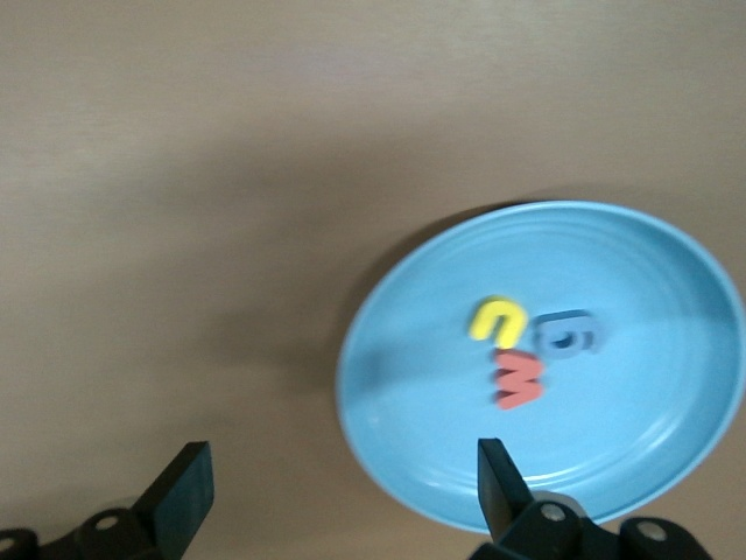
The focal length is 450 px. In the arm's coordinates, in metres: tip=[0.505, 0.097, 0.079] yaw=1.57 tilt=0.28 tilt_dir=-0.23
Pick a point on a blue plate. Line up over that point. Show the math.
Blue plate: at (641, 384)
Spot straight below the gripper: (361, 353)
Gap right in the image: about 0.149 m
Gap up in the image: about -0.025 m
Image right, in the arm's axes = (cos(yaw), sin(yaw)) = (cos(1.57), sin(1.57)) = (0.001, 1.000)
Image up, in the arm's axes = (-sin(yaw), cos(yaw)) = (-1.000, 0.001)
Move = gap right * image right + gap up * image up = 0.149 * (0.001, 1.000) + (-0.025) * (-1.000, 0.001) = (0.025, 0.149) m
New position = tip + move = (0.505, 0.097) + (0.025, 0.149) = (0.530, 0.246) m
Distance to move = sqrt(0.025^2 + 0.149^2) = 0.151 m
Lined up already (within 0.02 m)? 0.151 >= 0.02, so no
